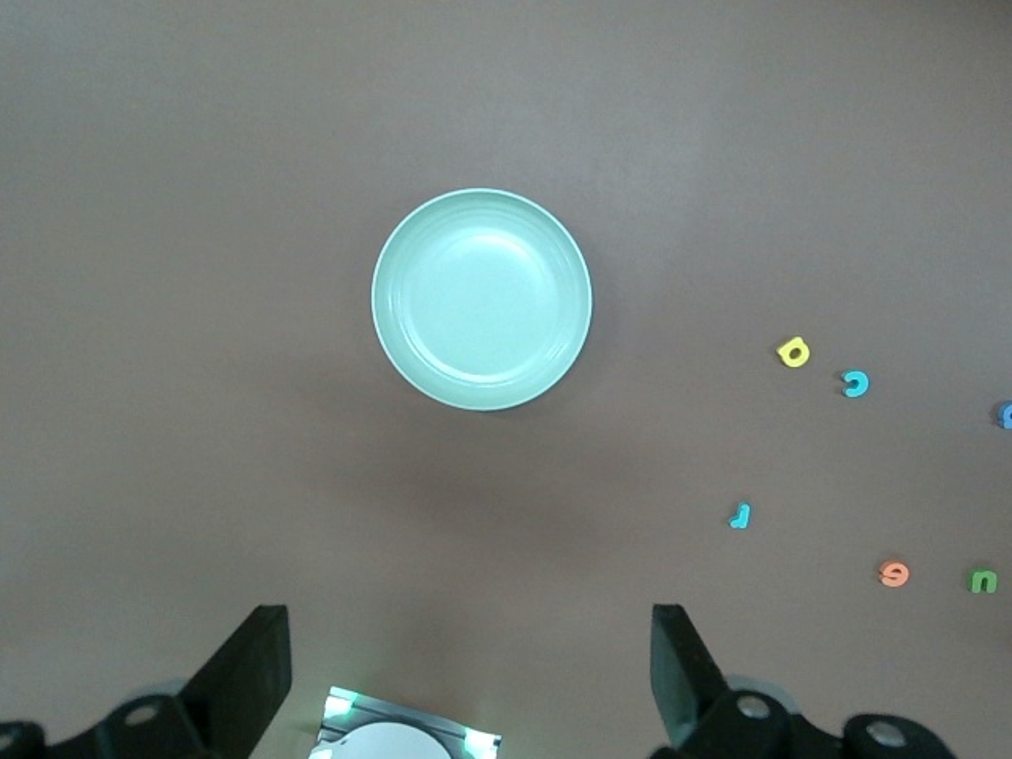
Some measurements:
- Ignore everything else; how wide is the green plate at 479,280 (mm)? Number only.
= 197
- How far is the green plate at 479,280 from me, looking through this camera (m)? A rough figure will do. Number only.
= 0.56
